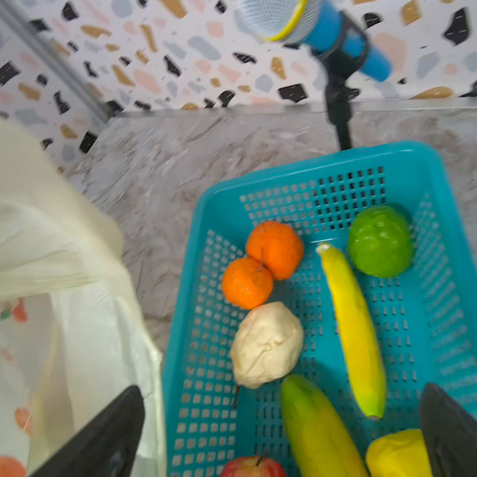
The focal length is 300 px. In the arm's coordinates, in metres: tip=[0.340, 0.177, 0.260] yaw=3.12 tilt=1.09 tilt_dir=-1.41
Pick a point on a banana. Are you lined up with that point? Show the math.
Banana: at (364, 360)
Where the gripper would land if it went straight down: (359, 428)
Error right in the image ≈ 0.014 m
Error up in the image ≈ 0.048 m
Image right, in the arm's axes = (cos(yaw), sin(yaw)) = (cos(3.12), sin(3.12)) = (-1.000, 0.022)
Image up, in the arm's axes = (-sin(yaw), cos(yaw)) = (-0.022, -1.000)
Move = error right × image right + error up × image up = 0.014 × (-1.000, 0.022) + 0.048 × (-0.022, -1.000) = (-0.015, -0.048) m
Target = tip + move = (0.340, 0.177) + (-0.015, -0.048) = (0.325, 0.129) m
Length of the move = √((-0.015)² + (-0.048)²) = 0.050 m
Lined up (within 0.02 m)? 0.050 ≥ 0.02, so no
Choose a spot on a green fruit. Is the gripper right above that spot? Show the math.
Green fruit: at (378, 235)
Where the gripper would land if it went straight down: (359, 428)
Error right in the image ≈ 0.048 m
Error up in the image ≈ 0.150 m
Image right, in the arm's axes = (cos(yaw), sin(yaw)) = (cos(3.12), sin(3.12)) = (-1.000, 0.022)
Image up, in the arm's axes = (-sin(yaw), cos(yaw)) = (-0.022, -1.000)
Move = error right × image right + error up × image up = 0.048 × (-1.000, 0.022) + 0.150 × (-0.022, -1.000) = (-0.051, -0.149) m
Target = tip + move = (0.340, 0.177) + (-0.051, -0.149) = (0.289, 0.028) m
Length of the move = √((-0.051)² + (-0.149)²) = 0.157 m
Lined up (within 0.02 m)? 0.157 ≥ 0.02, so no
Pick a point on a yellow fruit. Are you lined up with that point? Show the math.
Yellow fruit: at (331, 466)
Where the gripper would land if it went straight down: (359, 428)
Error right in the image ≈ -0.020 m
Error up in the image ≈ -0.024 m
Image right, in the arm's axes = (cos(yaw), sin(yaw)) = (cos(3.12), sin(3.12)) = (-1.000, 0.022)
Image up, in the arm's axes = (-sin(yaw), cos(yaw)) = (-0.022, -1.000)
Move = error right × image right + error up × image up = -0.020 × (-1.000, 0.022) + (-0.024) × (-0.022, -1.000) = (0.021, 0.024) m
Target = tip + move = (0.340, 0.177) + (0.021, 0.024) = (0.361, 0.201) m
Length of the move = √(0.021² + 0.024²) = 0.032 m
Lined up (within 0.02 m)? 0.032 ≥ 0.02, so no
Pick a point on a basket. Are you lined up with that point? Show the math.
Basket: at (437, 337)
Where the gripper would land if it went straight down: (359, 428)
Error right in the image ≈ 0.081 m
Error up in the image ≈ 0.063 m
Image right, in the arm's axes = (cos(yaw), sin(yaw)) = (cos(3.12), sin(3.12)) = (-1.000, 0.022)
Image up, in the arm's axes = (-sin(yaw), cos(yaw)) = (-0.022, -1.000)
Move = error right × image right + error up × image up = 0.081 × (-1.000, 0.022) + 0.063 × (-0.022, -1.000) = (-0.082, -0.061) m
Target = tip + move = (0.340, 0.177) + (-0.082, -0.061) = (0.258, 0.116) m
Length of the move = √((-0.082)² + (-0.061)²) = 0.102 m
Lined up (within 0.02 m)? 0.102 ≥ 0.02, so no
